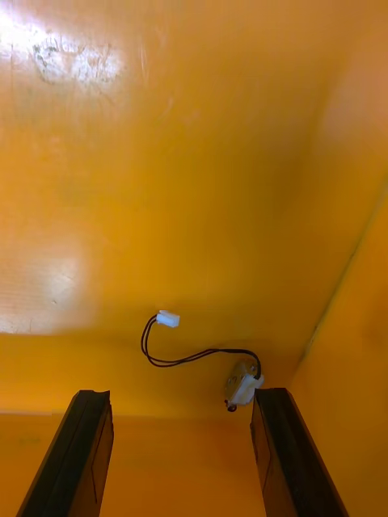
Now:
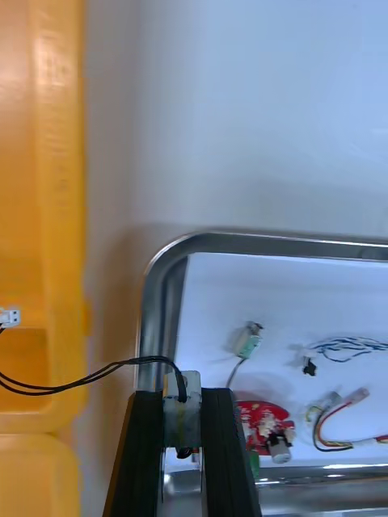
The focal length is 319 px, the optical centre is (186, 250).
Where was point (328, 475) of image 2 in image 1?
out of view
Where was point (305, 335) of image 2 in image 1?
out of view
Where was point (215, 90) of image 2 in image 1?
out of view
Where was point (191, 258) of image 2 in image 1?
out of view
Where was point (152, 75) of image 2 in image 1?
out of view
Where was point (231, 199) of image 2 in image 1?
out of view
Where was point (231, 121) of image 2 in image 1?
out of view
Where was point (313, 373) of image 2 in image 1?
out of view
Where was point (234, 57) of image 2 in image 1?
out of view
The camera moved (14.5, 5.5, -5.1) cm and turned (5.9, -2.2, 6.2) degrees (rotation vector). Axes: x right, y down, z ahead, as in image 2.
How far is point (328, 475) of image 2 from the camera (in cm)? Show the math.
Match in image 1: out of view, so can't triangulate
Estimated depth ≈ 29.7 cm
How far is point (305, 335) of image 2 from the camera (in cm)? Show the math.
Match in image 1: out of view, so can't triangulate
Estimated depth ≈ 24.3 cm
